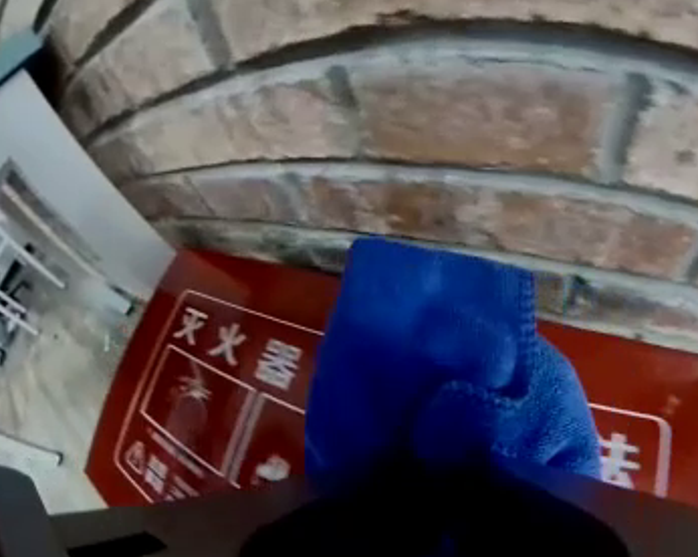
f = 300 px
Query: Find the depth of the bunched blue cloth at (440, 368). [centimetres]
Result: That's 10.0 cm.
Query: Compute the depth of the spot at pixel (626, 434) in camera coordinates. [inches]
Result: It's about 3.0 in away.
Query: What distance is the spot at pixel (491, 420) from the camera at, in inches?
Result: Maybe 3.3 in.
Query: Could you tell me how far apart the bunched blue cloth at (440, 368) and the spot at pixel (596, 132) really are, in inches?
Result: ~4.4 in
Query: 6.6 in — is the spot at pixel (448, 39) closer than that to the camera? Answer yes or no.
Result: Yes.
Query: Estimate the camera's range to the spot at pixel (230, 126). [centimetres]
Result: Somewhere near 18.4 cm.
